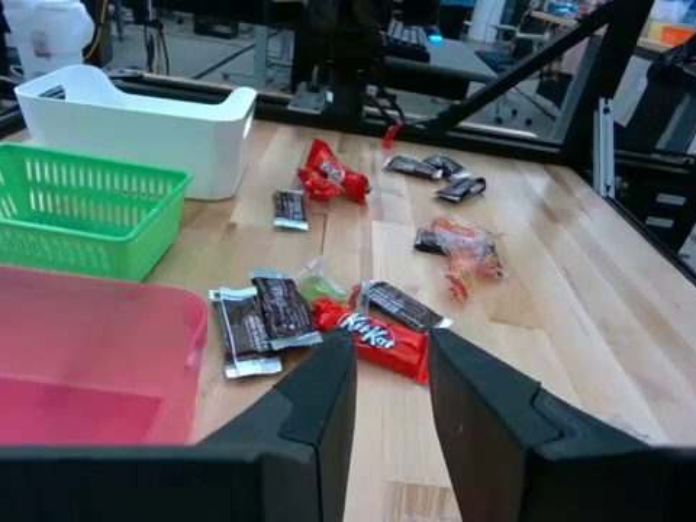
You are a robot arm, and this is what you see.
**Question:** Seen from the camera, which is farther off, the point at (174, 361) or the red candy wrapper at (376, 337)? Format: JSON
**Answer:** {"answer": "red candy wrapper at (376, 337)"}

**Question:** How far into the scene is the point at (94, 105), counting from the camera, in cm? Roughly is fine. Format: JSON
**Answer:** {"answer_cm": 39}

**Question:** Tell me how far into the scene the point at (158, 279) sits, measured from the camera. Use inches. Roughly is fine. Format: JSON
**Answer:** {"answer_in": 13}

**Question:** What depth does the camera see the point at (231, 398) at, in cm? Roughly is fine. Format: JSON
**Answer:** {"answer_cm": 26}

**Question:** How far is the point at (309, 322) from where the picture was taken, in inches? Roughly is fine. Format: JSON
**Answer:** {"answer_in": 12}

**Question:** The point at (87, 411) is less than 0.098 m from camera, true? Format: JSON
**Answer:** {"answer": false}

